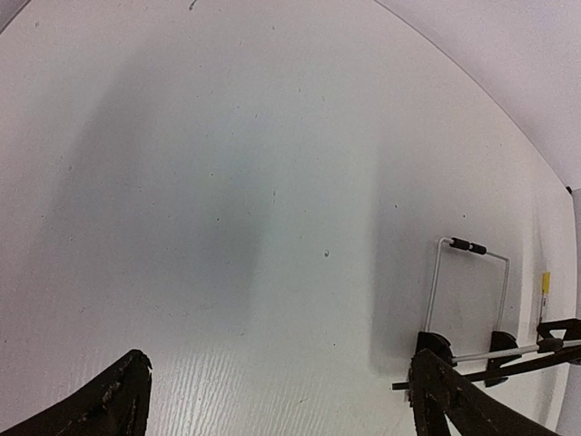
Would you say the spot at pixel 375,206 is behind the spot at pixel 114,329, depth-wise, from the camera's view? yes
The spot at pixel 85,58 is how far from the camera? around 194 mm
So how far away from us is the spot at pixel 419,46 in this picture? around 377 mm
